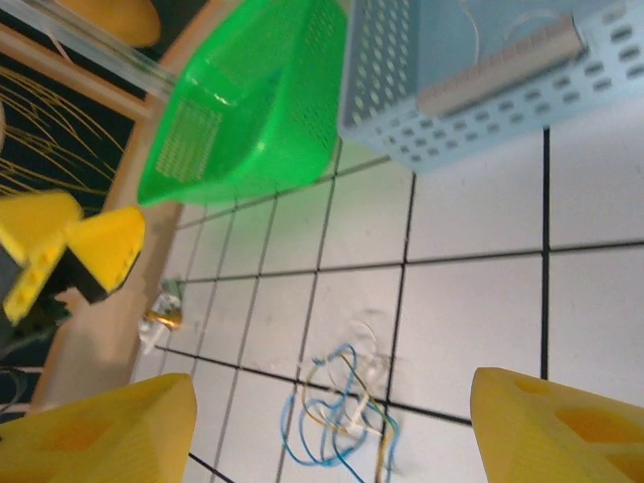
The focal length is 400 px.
How far does the spot at 452,174 lie from the point of view of this shot?
A. 294 mm
B. 457 mm
A
How far is the spot at 322,311 located from the spot at 92,149?
A. 579 mm
B. 1212 mm
A
distance from camera to the spot at 414,61?
A. 189 mm
B. 54 mm
C. 353 mm
D. 101 mm
C
Less than 500 mm between the lens and the spot at 92,149?
A. Yes
B. No
B
